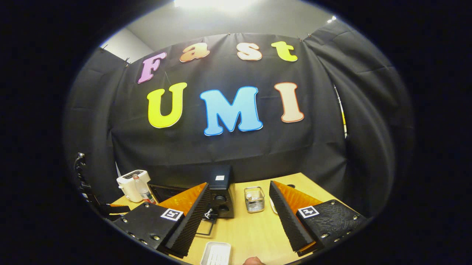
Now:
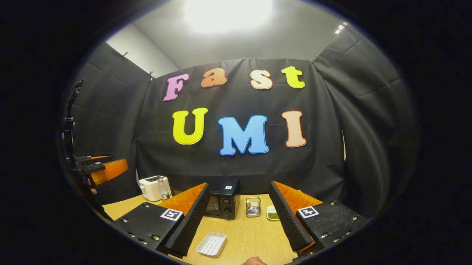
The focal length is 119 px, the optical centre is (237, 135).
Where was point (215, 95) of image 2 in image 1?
[196, 69]
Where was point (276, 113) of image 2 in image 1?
[268, 84]
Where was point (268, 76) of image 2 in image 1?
[257, 49]
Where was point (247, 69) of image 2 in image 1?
[232, 43]
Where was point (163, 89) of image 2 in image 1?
[138, 72]
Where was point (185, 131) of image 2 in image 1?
[162, 111]
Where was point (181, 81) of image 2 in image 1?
[158, 60]
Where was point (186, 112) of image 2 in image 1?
[162, 91]
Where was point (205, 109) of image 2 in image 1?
[184, 84]
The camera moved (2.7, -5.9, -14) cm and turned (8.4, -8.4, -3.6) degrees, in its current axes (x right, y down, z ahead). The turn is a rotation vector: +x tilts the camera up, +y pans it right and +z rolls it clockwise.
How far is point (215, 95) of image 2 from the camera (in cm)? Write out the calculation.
Same point in image 1: (196, 69)
Lens distortion: too large to triangulate
Depth ≈ 88.9 cm
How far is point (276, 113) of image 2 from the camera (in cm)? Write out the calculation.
Same point in image 1: (268, 84)
Lens distortion: too large to triangulate
Depth ≈ 79.4 cm
